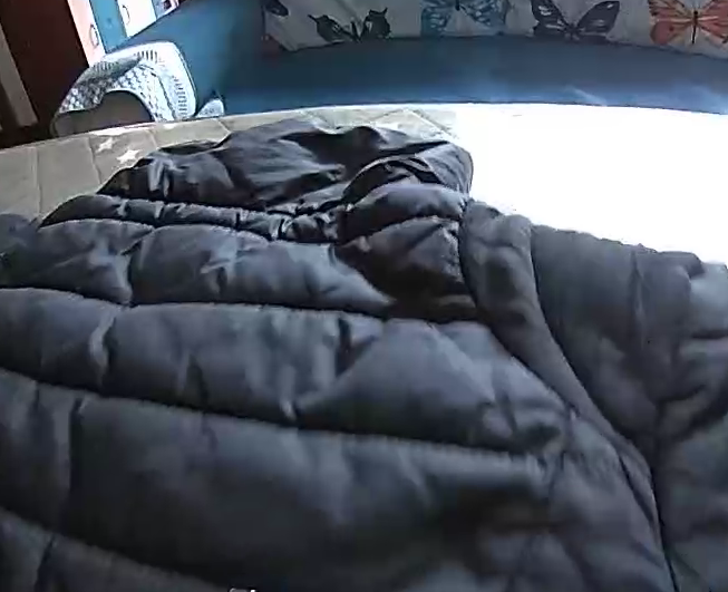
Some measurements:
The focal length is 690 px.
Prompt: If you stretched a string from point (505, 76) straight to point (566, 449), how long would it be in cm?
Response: 127.0

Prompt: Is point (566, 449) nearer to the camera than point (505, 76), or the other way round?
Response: point (566, 449)

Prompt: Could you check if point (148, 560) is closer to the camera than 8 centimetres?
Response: No.

